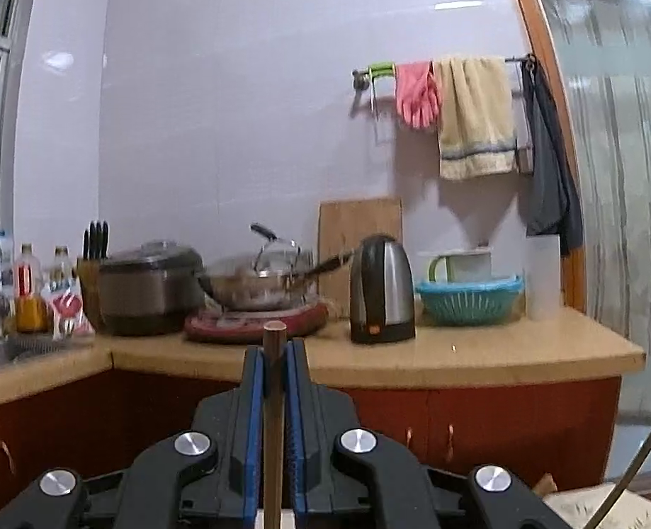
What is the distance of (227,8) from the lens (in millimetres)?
1420

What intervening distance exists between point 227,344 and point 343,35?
41.38 inches

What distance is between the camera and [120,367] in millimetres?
913

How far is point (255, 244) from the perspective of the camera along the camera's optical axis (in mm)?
1425

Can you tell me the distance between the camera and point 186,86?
1.48 m

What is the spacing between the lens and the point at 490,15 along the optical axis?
3.854 feet

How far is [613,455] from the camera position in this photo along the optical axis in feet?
4.47

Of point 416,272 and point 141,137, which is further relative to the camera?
point 141,137

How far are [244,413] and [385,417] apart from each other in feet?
2.37

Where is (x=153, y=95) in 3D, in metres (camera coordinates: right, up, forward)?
(-0.667, 0.667, 1.523)

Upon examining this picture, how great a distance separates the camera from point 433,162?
1.26 meters

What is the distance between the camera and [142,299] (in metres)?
1.05

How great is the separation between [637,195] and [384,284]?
3.857 feet

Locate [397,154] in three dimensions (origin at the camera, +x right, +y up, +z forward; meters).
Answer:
(0.224, 0.333, 1.291)

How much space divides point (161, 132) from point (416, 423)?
1.36m

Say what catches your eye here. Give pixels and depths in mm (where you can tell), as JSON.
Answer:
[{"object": "counter", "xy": [483, 353], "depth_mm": 771}, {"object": "brown chopstick", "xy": [272, 481]}]

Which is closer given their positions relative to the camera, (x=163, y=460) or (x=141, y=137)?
(x=163, y=460)
